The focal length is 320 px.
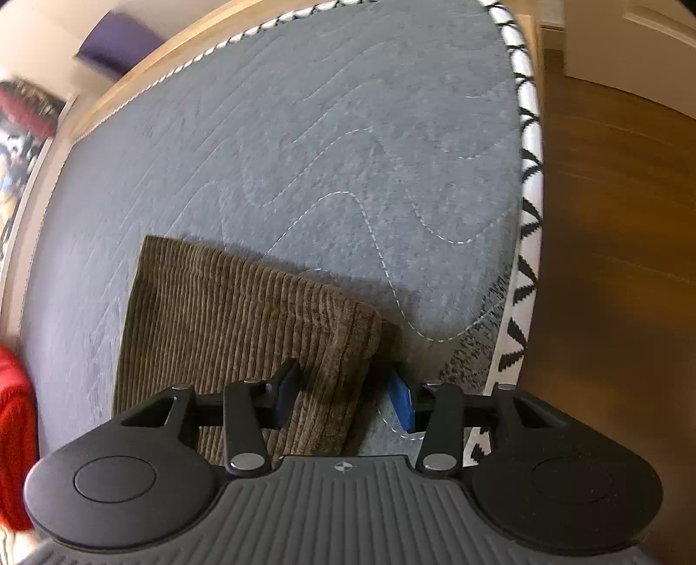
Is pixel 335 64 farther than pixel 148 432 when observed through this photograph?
Yes

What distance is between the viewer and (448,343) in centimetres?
17.2

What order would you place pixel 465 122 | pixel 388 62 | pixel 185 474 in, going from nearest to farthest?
pixel 185 474
pixel 465 122
pixel 388 62

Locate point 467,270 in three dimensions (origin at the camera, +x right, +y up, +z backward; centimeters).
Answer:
(6.7, 1.3, -17.5)

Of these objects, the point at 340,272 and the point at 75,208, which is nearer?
the point at 340,272

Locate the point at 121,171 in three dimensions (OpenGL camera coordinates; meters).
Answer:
(-0.424, 0.228, -0.471)

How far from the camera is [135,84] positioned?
504 millimetres

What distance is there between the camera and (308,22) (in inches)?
12.04

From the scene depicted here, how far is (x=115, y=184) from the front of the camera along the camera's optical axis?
0.471 m

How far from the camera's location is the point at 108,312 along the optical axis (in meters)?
0.381

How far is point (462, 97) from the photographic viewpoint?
19.2 centimetres

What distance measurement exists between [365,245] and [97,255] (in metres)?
0.506

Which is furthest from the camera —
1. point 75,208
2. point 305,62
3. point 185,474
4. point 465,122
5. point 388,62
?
point 75,208

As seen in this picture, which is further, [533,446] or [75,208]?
[75,208]

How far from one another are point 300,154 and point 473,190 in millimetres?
155

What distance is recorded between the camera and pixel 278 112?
29.2cm

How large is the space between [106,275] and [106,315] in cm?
6.9

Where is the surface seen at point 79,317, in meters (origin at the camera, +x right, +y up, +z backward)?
(-0.489, -0.043, -0.445)

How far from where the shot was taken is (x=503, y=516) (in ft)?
0.134

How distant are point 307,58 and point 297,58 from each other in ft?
0.061

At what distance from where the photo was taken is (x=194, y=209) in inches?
12.57

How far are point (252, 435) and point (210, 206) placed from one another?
293mm

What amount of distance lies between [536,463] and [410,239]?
0.527 ft
